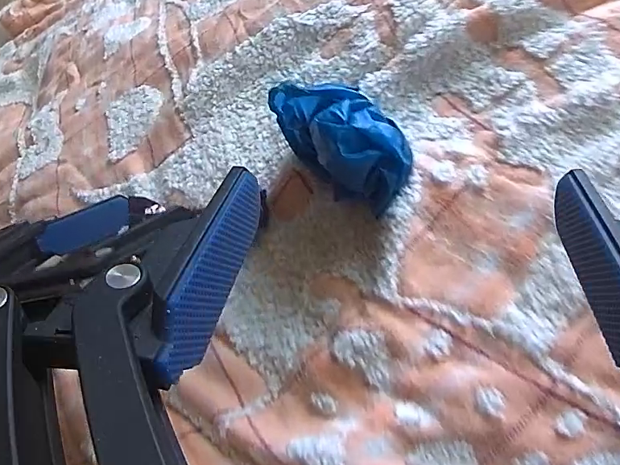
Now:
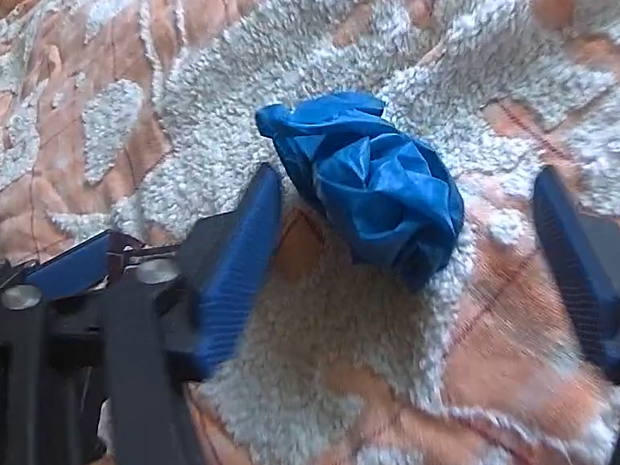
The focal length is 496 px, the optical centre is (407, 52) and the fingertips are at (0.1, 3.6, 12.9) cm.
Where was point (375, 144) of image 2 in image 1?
[353, 104]
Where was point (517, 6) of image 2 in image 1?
[456, 26]
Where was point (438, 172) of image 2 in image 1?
[396, 130]
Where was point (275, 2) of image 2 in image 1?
[277, 26]
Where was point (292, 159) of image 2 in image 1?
[292, 124]
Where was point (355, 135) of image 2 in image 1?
[340, 97]
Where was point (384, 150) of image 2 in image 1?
[359, 108]
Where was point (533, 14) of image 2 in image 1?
[467, 32]
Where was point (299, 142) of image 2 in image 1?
[301, 104]
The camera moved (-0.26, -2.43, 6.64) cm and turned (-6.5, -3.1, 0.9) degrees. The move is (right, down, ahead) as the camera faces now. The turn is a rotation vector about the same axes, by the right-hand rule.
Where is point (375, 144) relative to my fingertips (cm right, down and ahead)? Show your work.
In image 1: (353, 104)
Lens distortion: small
Corrected for the turn = (353, 104) rotated by (6.5, 3.1, -0.9) degrees = (381, 48)
Shift in y = 48 - 144 = -96 px
Pixels from centre = 48 - 52 = -4 px
Depth = (focal length * move down - pixels from centre * move ahead) / shift = (496 * (-2.43) - (-4) * 6.64) / (-96) = (-1205.28 - (-26.56)) / (-96) = -1178.72 / (-96) = 12.3 cm
Right of the camera = (x - centre x) * depth / focal length = (375 - 407) * 12.3 / 496 = -0.8 cm
Down from the camera = (y - centre y) * depth / focal length = (144 - 52) * 12.3 / 496 = 2.3 cm
From the fingertips = (right, down, depth) - fingertips = (-0.8, 2.3, 12.3) - (0.1, 3.6, 12.9) = (-0.9, -1.3, -0.6) cm
Between the fingers? maybe
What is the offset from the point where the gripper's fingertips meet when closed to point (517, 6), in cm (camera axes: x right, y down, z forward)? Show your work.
In image 1: (456, 26)
Lens distortion: small
Corrected for the turn = (456, 26) rotated by (6.5, 3.1, -0.9) degrees = (483, -32)
Shift in y = -32 - 6 = -38 px
Pixels from centre = -32 - 52 = -84 px
Depth = (focal length * move down - pixels from centre * move ahead) / shift = (496 * (-2.43) - (-84) * 6.64) / (-38) = (-1205.28 - (-557.76)) / (-38) = -647.52 / (-38) = 17.0 cm
Right of the camera = (x - centre x) * depth / focal length = (517 - 407) * 17.0 / 496 = 3.8 cm
Down from the camera = (y - centre y) * depth / focal length = (6 - 52) * 17.0 / 496 = -1.6 cm
From the fingertips = (right, down, depth) - fingertips = (3.8, -1.6, 17.0) - (0.1, 3.6, 12.9) = (3.7, -5.2, 4.1) cm
Between the fingers? no
